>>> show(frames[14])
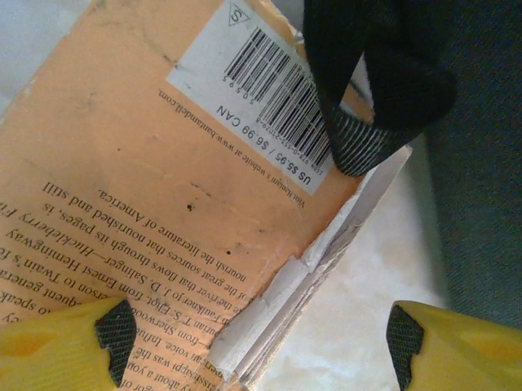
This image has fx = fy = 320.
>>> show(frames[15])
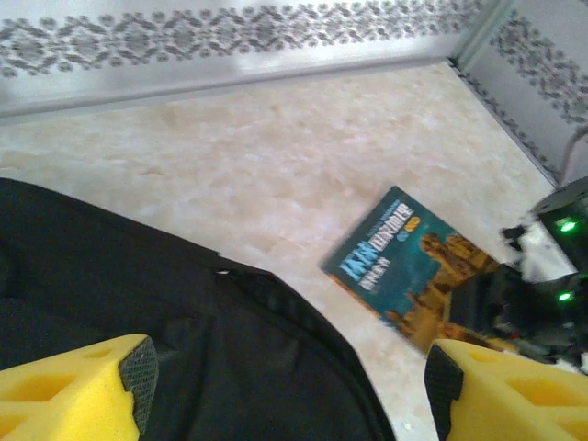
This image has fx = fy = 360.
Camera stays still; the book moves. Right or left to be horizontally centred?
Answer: left
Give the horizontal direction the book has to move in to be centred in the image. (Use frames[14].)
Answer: right
